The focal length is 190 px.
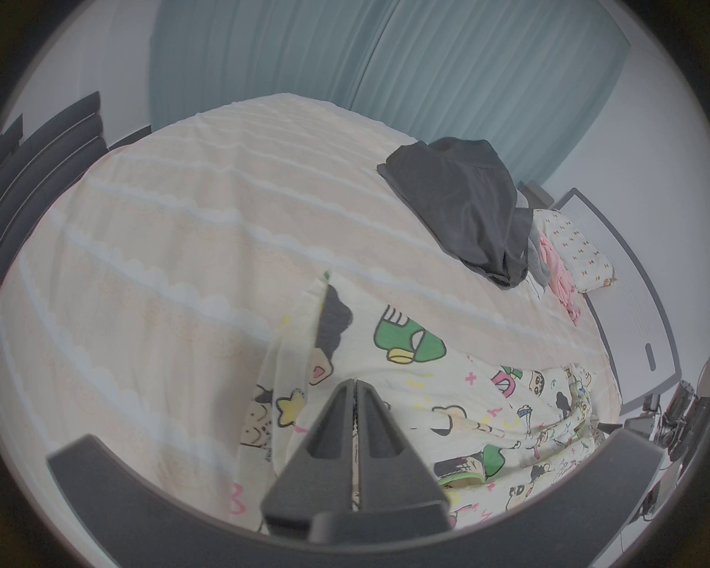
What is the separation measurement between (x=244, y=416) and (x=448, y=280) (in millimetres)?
224

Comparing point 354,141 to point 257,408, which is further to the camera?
point 354,141

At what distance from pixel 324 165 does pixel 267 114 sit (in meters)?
0.323

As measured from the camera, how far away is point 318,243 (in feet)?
0.555

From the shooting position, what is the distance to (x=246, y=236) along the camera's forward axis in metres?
0.145

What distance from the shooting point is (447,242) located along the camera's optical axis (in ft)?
0.771

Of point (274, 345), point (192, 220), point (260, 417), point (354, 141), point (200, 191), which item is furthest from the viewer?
point (354, 141)

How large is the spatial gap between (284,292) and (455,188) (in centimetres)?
25.9

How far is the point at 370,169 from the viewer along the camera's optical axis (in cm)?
31.8

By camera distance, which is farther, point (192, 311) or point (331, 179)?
point (331, 179)

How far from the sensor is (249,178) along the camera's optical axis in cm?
18.9

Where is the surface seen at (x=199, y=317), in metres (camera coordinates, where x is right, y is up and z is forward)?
(-0.097, -0.021, 0.099)

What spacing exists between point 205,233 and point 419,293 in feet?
0.648

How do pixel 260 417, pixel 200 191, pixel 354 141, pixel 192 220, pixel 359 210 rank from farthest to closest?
1. pixel 354 141
2. pixel 359 210
3. pixel 200 191
4. pixel 192 220
5. pixel 260 417

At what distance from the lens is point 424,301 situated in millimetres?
175

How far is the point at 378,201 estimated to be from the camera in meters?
0.254

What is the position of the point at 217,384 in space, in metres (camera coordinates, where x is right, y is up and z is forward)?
(-0.074, -0.055, 0.084)

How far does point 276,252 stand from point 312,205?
82 millimetres

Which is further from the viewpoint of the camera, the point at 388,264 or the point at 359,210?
the point at 359,210

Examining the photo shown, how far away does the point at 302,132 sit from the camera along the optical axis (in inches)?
13.17

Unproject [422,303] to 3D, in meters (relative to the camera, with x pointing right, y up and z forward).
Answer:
(0.064, -0.018, 0.172)

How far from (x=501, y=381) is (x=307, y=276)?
0.174 meters

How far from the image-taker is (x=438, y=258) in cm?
22.6
